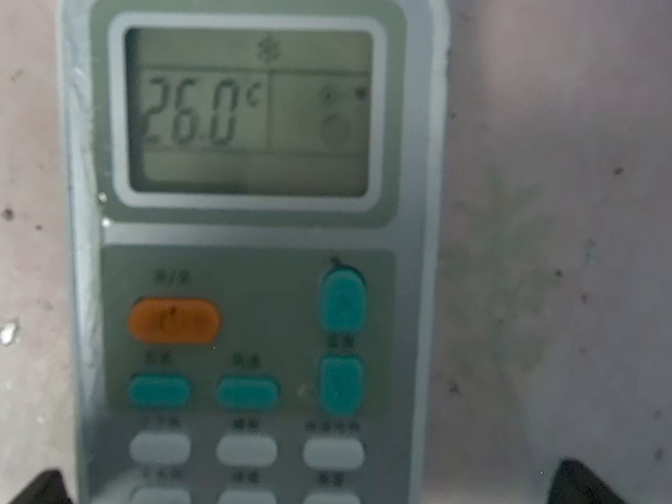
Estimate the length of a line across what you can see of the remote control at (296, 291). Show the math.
True size ~ 5.5 cm
Edge pixels: (72, 291), (434, 291)
Size in pixels = 434 - 72 = 362 px
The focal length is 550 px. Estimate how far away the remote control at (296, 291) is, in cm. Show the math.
Distance = focal length * true size / size in pixels = 550 * 5.5 / 362 = 8.4 cm
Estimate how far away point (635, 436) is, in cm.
10.2
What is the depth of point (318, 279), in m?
0.08
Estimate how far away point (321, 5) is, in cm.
7.6
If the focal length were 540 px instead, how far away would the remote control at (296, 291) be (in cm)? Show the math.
Distance = focal length * true size / size in pixels = 540 * 5.5 / 362 = 8.2 cm
